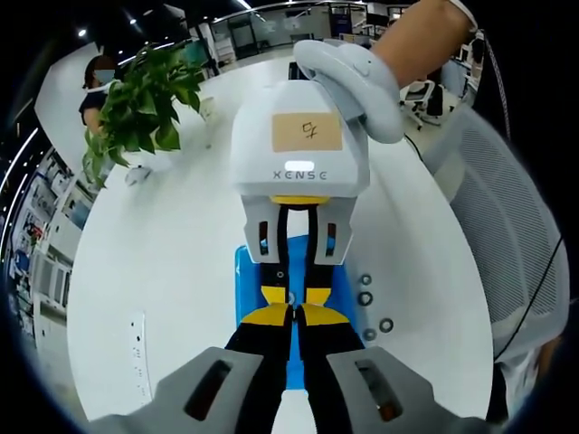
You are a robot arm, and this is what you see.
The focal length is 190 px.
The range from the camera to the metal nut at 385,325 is 18.9 cm.
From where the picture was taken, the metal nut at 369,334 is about 18.7 cm away.
